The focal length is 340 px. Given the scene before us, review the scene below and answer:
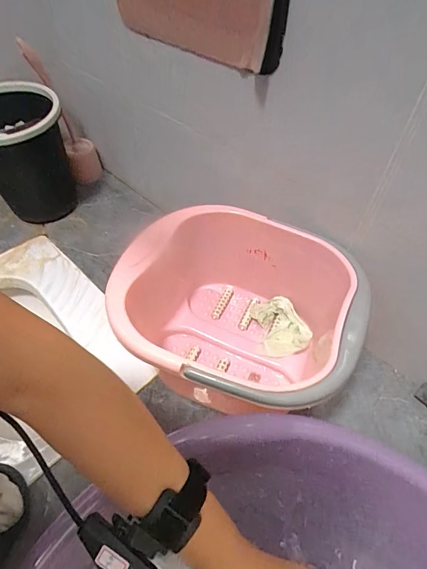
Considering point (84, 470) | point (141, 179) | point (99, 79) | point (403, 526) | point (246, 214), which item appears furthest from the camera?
point (141, 179)

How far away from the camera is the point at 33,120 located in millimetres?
874

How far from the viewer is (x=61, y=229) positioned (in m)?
0.953

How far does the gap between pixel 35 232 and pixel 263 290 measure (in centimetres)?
68.9

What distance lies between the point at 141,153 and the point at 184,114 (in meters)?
0.344

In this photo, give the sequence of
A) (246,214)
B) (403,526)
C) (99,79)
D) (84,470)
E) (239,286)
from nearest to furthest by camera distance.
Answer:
(84,470) → (403,526) → (246,214) → (239,286) → (99,79)

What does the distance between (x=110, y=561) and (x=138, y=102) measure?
0.877 m

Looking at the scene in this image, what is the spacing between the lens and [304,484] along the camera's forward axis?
431mm

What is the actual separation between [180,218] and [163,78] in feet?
1.012

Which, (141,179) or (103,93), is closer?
(103,93)

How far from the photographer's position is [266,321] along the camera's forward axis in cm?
69.8

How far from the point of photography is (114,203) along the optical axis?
103.9cm

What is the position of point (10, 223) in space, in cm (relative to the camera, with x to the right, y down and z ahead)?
(-57.5, -17.3, 95.3)

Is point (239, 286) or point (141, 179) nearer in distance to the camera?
point (239, 286)

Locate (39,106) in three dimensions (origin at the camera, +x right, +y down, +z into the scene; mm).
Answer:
(-448, -459, 866)

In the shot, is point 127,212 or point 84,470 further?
point 127,212

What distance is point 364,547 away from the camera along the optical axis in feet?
1.396

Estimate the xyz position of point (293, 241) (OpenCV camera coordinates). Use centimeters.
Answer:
(14.6, -7.7, 61.0)

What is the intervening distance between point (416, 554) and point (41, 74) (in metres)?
1.237

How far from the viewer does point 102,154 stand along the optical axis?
3.631ft

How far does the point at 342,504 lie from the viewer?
1.388 feet

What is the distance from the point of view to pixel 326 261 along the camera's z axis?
0.613m

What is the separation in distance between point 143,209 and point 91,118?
0.305 meters
